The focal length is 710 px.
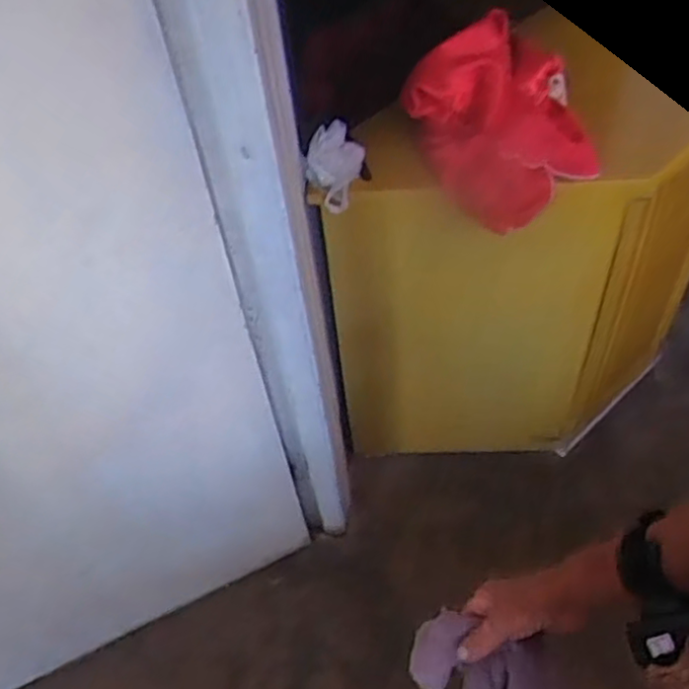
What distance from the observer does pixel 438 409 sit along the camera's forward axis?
56.88 inches

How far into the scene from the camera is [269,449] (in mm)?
1218

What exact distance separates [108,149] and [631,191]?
746 mm

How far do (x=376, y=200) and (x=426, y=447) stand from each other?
0.665m

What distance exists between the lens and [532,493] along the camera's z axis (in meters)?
1.606

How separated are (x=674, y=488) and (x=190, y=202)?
4.609ft

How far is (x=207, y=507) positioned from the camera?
1.246m

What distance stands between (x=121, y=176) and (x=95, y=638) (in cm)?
97.3

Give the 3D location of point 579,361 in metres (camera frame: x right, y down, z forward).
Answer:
(0.460, 0.034, 1.383)

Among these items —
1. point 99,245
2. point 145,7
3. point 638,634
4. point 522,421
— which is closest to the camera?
point 638,634

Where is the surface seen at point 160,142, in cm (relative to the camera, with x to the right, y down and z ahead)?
(-19.3, -21.2, 73.9)

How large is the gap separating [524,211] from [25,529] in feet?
2.851

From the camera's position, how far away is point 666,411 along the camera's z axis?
161.7cm

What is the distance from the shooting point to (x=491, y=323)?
128.2 cm

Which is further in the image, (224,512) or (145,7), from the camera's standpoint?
(224,512)

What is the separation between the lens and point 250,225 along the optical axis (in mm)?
855

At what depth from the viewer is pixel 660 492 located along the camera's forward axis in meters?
1.681

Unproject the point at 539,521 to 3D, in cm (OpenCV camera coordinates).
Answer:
(44.8, 40.7, 162.6)

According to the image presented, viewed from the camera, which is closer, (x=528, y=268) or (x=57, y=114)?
(x=57, y=114)

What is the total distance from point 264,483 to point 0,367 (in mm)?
570

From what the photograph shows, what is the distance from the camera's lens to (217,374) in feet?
3.333

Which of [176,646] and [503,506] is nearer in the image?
[176,646]

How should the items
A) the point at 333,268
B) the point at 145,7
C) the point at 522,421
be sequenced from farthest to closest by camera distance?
the point at 522,421, the point at 333,268, the point at 145,7
